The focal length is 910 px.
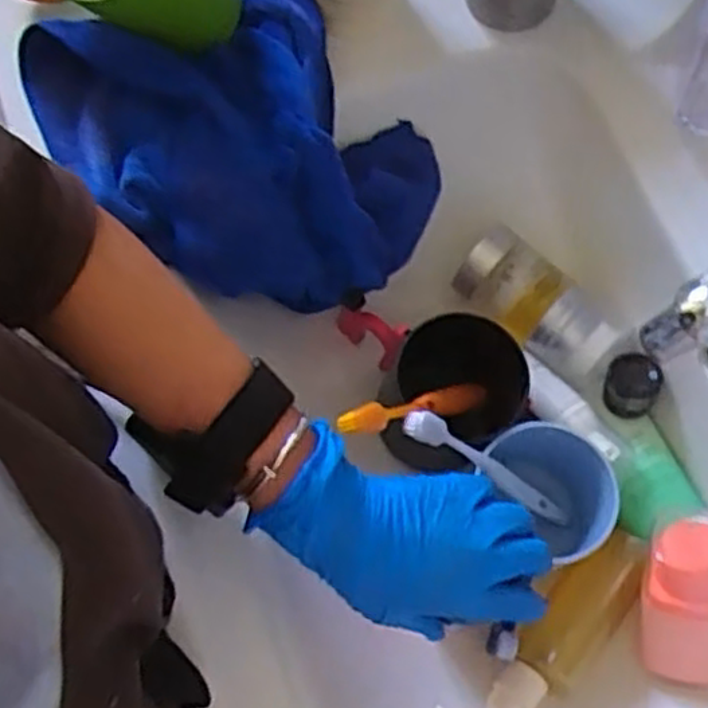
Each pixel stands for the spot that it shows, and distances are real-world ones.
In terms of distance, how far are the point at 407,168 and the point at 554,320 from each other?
14.2 cm

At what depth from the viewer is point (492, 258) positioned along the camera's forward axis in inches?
24.15

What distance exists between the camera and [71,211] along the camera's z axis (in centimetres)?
38.4

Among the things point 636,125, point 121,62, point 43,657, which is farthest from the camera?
point 636,125

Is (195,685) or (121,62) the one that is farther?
(121,62)

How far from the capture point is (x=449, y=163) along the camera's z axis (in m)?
0.621

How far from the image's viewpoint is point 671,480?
1.958ft

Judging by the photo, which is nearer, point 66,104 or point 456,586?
point 456,586

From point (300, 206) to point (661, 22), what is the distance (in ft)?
0.865

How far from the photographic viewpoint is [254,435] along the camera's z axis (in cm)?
42.4

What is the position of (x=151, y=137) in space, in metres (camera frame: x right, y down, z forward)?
(-0.118, -0.126, 0.532)

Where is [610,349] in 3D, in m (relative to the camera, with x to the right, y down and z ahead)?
(0.173, -0.003, 0.611)

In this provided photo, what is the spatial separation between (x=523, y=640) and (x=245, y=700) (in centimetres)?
17.0

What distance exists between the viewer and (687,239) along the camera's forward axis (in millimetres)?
583

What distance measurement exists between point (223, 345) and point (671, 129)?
1.092ft

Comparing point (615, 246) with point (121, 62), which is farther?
point (615, 246)

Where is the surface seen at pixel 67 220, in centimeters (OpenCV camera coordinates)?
(-11.9, -5.5, 38.1)

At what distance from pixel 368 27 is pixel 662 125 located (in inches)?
7.93

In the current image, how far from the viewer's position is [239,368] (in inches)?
16.81

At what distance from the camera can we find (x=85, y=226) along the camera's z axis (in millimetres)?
385

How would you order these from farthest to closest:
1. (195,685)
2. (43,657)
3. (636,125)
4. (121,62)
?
(636,125) > (121,62) > (195,685) > (43,657)

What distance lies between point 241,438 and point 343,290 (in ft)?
0.615

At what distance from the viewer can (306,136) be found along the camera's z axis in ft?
1.778
